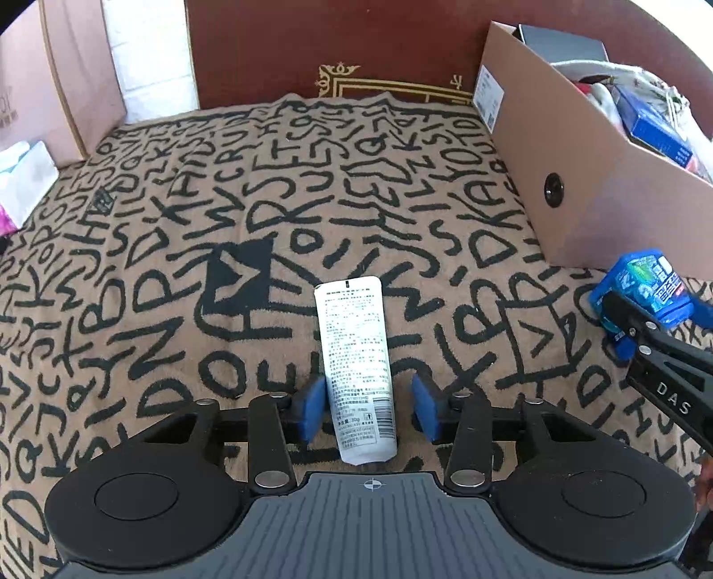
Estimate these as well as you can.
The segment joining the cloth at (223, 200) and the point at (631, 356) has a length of 31 cm.
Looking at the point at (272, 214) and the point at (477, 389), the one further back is the point at (272, 214).
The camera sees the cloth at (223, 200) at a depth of 22 cm.
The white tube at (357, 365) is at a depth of 14 cm.
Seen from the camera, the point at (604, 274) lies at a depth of 22 cm.
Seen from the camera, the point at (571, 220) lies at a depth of 19 cm.
